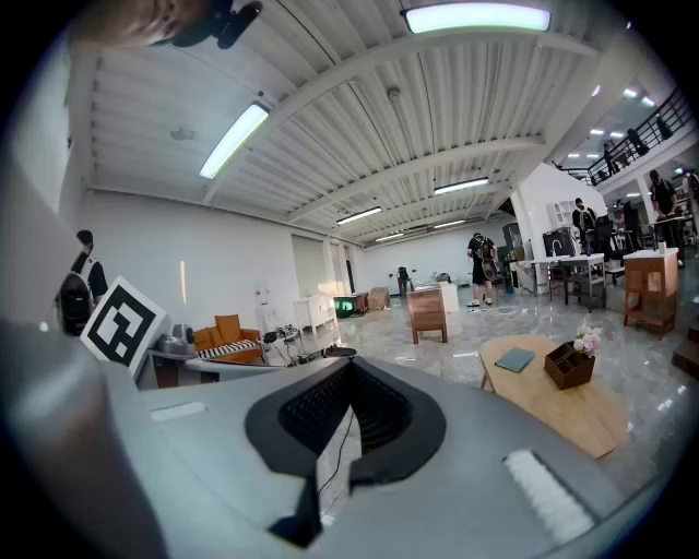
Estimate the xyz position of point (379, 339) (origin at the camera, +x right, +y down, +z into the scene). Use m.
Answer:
(0.441, 1.019, 2.551)

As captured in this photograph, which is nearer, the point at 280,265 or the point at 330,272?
the point at 280,265

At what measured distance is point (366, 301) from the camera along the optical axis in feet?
16.152

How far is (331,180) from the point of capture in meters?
2.709

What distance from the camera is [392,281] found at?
491.1 cm

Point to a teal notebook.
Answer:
(513, 359)

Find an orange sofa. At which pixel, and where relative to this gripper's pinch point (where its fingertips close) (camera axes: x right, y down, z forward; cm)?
(224, 331), offset (-199.5, 81.1, 201.6)

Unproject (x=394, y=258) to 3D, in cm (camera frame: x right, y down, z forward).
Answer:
(130.4, -55.6, 493.2)

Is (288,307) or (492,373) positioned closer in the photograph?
(492,373)

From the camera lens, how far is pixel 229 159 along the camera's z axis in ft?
4.638

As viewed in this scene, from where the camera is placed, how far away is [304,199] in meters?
3.159

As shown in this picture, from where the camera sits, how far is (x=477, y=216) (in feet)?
13.694

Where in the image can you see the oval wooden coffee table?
(568, 420)

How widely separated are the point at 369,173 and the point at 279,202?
75.24 inches

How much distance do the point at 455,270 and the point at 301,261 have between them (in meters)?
4.365

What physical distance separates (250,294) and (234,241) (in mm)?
1030

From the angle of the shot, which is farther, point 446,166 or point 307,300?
point 307,300

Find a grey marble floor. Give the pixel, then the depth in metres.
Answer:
(459, 333), 2.049 metres

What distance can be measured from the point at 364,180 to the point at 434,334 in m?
2.856

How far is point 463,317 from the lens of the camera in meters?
2.664

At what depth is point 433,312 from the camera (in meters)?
1.964

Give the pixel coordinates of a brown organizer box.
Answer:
(567, 368)
